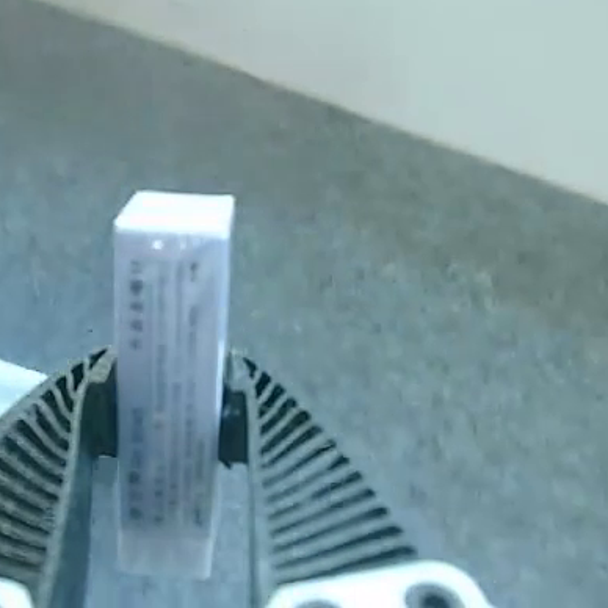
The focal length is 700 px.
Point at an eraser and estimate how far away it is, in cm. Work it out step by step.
Pixel: (170, 343)
Edge pixels: (116, 382), (223, 387)
Size in the image = sqrt((223 - 116)**2 + (387 - 382)**2) = 107 px
Real size ~ 1.8 cm
Depth = focal length * real size / size in the image = 700 * 1.8 / 107 = 11.8 cm
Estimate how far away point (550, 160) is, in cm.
42.4
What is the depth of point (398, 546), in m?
0.083
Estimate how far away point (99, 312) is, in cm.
36.9
